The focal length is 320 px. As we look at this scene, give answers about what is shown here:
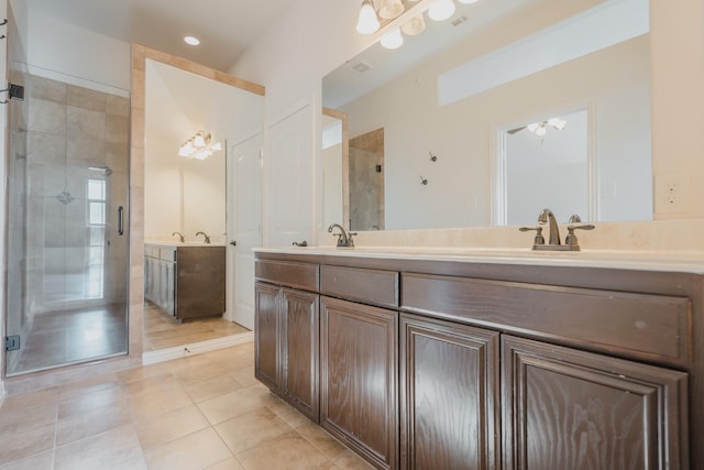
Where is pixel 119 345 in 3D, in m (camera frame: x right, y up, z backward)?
(-1.81, -0.86, -2.49)

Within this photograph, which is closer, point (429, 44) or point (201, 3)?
point (429, 44)

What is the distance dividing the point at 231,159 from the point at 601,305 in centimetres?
345

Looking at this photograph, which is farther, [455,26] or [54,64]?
[54,64]

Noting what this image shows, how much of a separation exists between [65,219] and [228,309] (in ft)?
5.34

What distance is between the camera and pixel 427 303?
1.05 metres

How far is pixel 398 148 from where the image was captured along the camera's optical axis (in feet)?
6.16

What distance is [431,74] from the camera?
1733 millimetres

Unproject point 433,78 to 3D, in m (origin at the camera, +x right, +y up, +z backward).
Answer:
(0.44, 0.84, -1.73)

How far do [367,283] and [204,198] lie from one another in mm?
2710

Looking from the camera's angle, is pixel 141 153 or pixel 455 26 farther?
pixel 141 153

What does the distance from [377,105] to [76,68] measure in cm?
311

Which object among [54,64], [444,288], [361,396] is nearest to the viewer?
[444,288]

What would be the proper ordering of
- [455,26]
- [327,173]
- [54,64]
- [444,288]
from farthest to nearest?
[54,64]
[327,173]
[455,26]
[444,288]

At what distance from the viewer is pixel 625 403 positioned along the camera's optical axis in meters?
0.68

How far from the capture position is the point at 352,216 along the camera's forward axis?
7.21 feet

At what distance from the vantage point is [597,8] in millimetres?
1176

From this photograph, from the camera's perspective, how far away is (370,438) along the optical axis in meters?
1.25

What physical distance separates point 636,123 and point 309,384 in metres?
1.69

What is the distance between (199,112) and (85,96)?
2.95 ft

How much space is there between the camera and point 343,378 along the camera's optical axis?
4.46ft

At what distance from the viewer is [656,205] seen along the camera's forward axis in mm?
1041

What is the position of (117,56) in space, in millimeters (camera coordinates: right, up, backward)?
(-2420, 1836, -3287)
